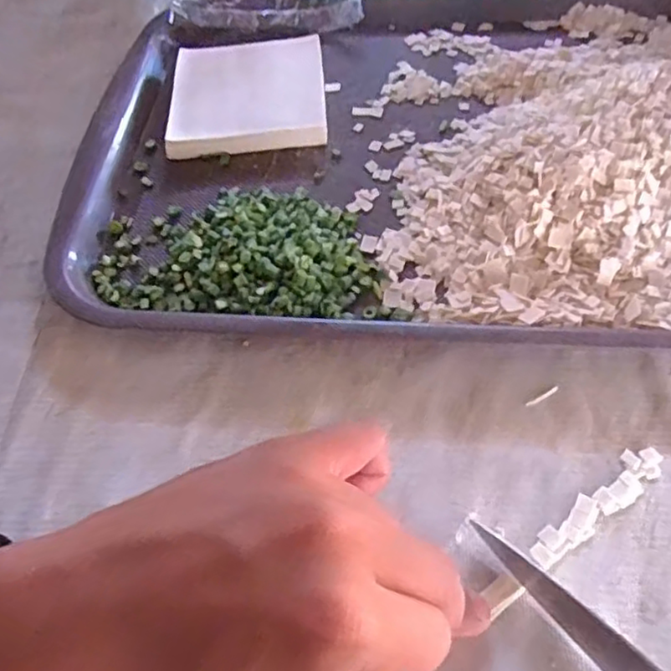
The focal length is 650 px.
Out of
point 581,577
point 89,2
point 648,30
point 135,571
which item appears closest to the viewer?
point 135,571

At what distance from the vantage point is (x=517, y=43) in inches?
17.78

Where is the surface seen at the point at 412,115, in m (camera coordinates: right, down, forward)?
(0.050, -0.141, 0.415)

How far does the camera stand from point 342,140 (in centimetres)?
40.5

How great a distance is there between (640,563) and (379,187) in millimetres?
235

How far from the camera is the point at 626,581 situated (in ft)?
0.847

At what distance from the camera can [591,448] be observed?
0.291 meters

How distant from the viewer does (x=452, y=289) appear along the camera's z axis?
33.5 centimetres

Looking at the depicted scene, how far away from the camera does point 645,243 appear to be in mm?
334

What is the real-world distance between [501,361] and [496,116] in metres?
0.175

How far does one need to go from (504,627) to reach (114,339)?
23.3 cm

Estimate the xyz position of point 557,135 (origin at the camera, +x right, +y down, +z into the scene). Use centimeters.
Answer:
(12.2, -10.9, 35.6)

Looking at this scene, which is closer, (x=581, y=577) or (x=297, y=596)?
(x=297, y=596)

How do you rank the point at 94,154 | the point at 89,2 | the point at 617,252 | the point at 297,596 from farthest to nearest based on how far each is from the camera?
the point at 89,2, the point at 94,154, the point at 617,252, the point at 297,596

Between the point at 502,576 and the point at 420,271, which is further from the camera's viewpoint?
the point at 420,271

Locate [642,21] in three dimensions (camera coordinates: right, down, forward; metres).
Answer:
(0.216, -0.221, 0.456)

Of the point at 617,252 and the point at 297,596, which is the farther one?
the point at 617,252

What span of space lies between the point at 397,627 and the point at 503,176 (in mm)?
250

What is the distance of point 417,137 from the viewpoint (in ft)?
1.316

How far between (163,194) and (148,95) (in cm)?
9.1

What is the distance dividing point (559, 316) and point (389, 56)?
24.0 cm

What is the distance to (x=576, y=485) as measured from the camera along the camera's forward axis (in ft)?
0.921

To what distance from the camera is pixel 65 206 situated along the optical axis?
0.376 m
